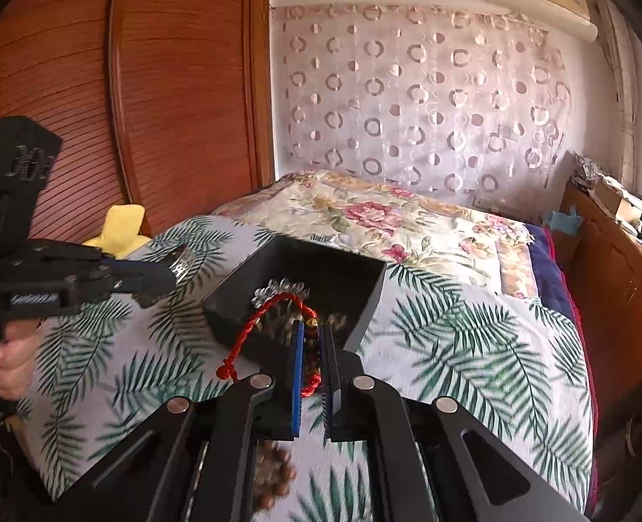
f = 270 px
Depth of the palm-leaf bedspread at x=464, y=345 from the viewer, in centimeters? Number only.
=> 23.3
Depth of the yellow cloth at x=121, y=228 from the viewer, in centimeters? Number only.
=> 52.5
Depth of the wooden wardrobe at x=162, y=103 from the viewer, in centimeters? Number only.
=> 72.0
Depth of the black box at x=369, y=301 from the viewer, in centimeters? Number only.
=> 21.7
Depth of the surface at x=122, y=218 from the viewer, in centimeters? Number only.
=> 52.1
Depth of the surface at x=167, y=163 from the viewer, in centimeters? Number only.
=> 85.3
